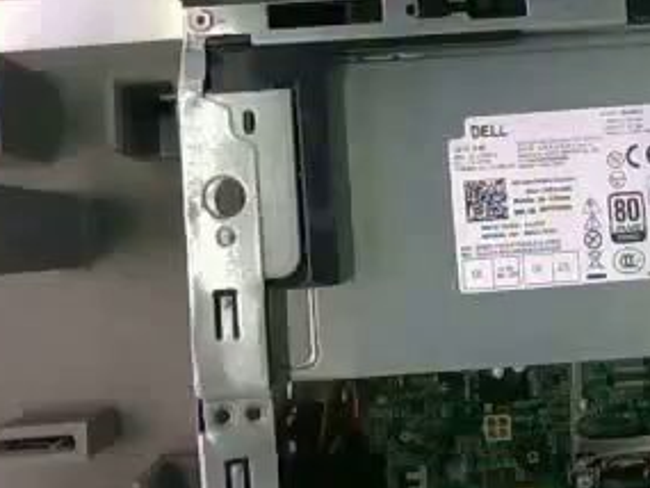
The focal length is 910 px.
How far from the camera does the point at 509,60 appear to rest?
0.214 metres

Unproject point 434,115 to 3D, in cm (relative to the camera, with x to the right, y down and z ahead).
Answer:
(2.7, -3.1, 21.7)

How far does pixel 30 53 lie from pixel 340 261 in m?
0.227

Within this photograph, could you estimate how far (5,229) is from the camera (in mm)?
299

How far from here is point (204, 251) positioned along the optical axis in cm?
21.0

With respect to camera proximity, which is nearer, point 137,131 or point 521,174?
point 521,174

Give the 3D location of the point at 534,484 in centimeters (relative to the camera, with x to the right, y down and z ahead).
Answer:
(8.2, 9.4, 35.1)

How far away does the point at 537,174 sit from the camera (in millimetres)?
215

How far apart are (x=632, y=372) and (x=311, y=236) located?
0.196 metres

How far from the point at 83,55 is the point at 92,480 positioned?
17.3 cm

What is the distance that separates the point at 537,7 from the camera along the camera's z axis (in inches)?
8.06

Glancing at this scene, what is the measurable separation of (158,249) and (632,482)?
21.2 cm

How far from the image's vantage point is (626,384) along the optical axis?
0.351 meters

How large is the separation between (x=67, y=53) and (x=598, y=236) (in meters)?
0.254

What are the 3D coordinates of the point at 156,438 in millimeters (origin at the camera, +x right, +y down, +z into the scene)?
(-67, 78, 381)

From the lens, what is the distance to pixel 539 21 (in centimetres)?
20.5

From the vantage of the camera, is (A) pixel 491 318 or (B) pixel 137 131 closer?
(A) pixel 491 318

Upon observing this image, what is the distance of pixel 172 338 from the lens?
38.0 cm

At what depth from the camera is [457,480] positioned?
356 millimetres

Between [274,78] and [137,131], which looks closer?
[274,78]
